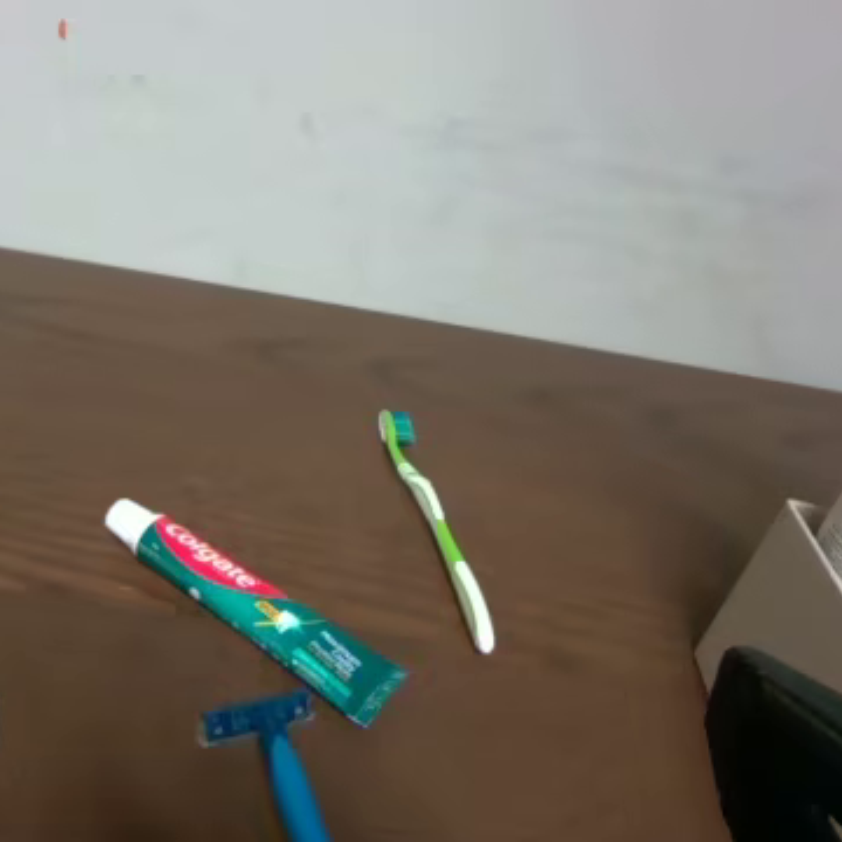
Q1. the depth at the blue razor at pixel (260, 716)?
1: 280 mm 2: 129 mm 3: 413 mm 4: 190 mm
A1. 1: 280 mm

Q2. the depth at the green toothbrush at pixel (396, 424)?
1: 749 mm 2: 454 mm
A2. 2: 454 mm

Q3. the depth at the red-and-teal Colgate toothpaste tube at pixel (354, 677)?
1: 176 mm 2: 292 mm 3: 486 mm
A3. 2: 292 mm

